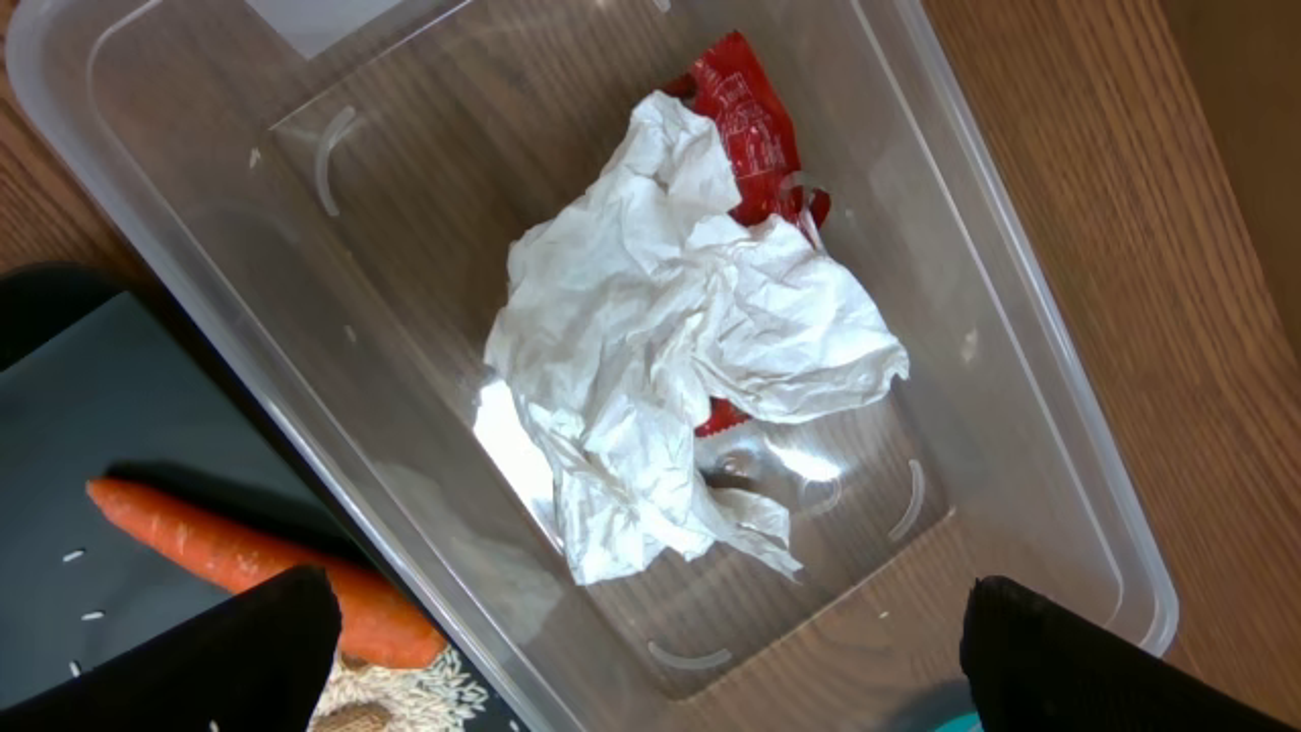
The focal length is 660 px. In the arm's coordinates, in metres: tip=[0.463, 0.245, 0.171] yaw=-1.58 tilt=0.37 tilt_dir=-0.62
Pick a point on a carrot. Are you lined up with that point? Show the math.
Carrot: at (218, 550)
Where the gripper would land: (566, 404)
Offset right in the image: about -0.120 m
Offset up in the image: about -0.051 m
Image right, in the arm's axes = (cos(yaw), sin(yaw)) = (cos(-1.58), sin(-1.58)) = (-0.009, -1.000)
Image up, in the arm's axes = (-sin(yaw), cos(yaw)) = (1.000, -0.009)
Move = offset right * image right + offset up * image up = -0.120 * (-0.009, -1.000) + (-0.051) * (1.000, -0.009) = (-0.050, 0.120) m
Target = tip + move = (0.463, 0.245) + (-0.050, 0.120) = (0.413, 0.365) m
Length of the move = sqrt((-0.050)^2 + 0.120^2) = 0.130 m
Lined up (within 0.02 m)? 0.130 >= 0.02, so no
